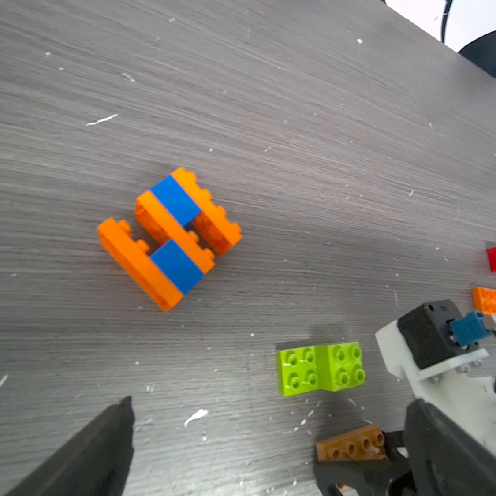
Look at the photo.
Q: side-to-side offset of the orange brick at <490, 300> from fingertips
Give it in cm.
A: right: 29.3 centimetres
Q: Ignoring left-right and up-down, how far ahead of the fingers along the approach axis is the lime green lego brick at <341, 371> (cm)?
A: approximately 10.3 centimetres
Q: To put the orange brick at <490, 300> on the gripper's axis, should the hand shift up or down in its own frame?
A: down
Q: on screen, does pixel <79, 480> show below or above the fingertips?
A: below
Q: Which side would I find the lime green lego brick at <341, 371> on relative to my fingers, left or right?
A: right
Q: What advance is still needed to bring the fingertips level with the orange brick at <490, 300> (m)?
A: approximately 0.252 metres
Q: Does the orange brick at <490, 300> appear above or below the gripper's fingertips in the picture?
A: above
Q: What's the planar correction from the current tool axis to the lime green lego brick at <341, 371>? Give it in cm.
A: right: 6.0 centimetres, down: 8.9 centimetres
